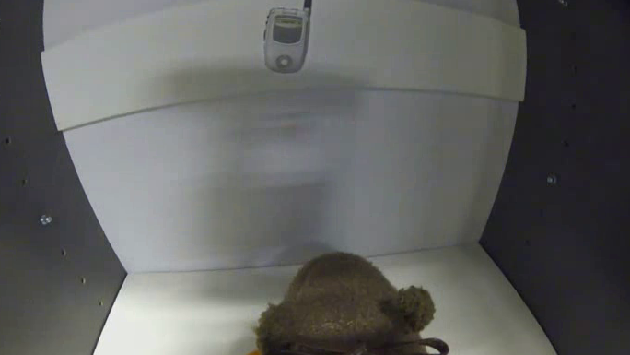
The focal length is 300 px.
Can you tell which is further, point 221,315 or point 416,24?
point 221,315

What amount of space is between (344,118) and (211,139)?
8.5 centimetres

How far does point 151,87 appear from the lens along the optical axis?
6.19 inches

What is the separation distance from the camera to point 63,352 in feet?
0.354

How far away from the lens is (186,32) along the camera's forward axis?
0.478 ft

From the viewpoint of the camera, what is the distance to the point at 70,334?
0.407ft

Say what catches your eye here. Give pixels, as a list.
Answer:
- fuzzy brown slipper (347, 338)

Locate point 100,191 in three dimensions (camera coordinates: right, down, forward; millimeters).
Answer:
(-157, 6, 183)

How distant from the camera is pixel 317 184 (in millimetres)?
208

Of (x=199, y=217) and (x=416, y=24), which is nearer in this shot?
(x=416, y=24)

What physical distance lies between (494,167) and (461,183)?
0.115 ft

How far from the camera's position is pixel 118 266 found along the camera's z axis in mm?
214

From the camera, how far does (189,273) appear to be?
23.3 centimetres

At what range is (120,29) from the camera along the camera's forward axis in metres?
0.134

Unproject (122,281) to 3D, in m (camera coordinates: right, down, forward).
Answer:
(-0.173, 0.102, 0.217)

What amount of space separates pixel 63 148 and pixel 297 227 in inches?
7.50

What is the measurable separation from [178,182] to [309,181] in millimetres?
90
